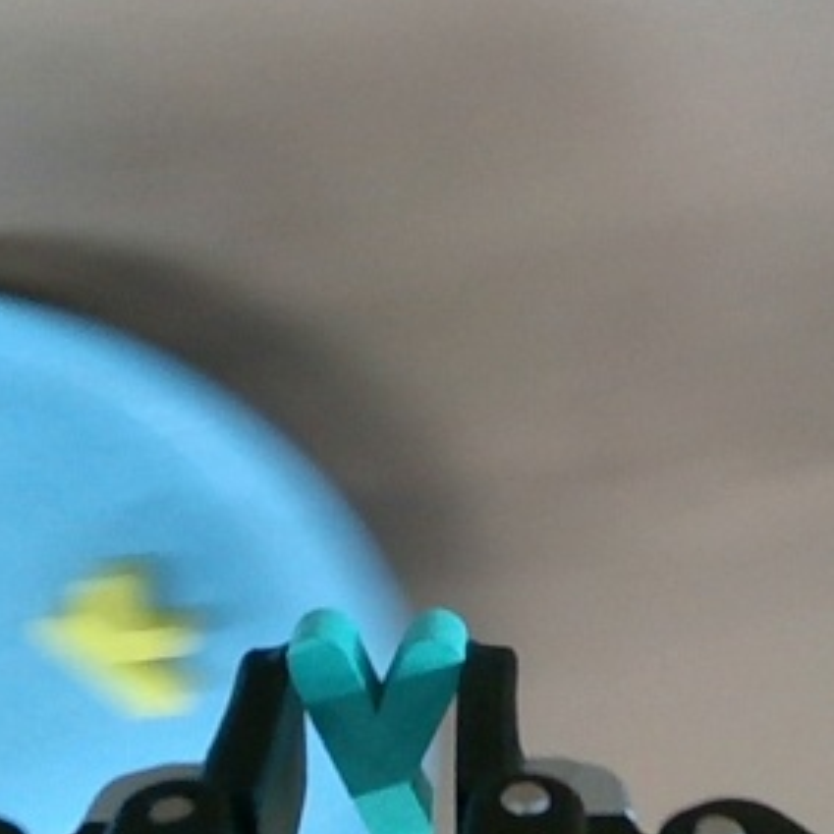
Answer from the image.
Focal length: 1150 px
depth to the yellow letter = 24.1cm
the yellow letter est. width = 3.6cm
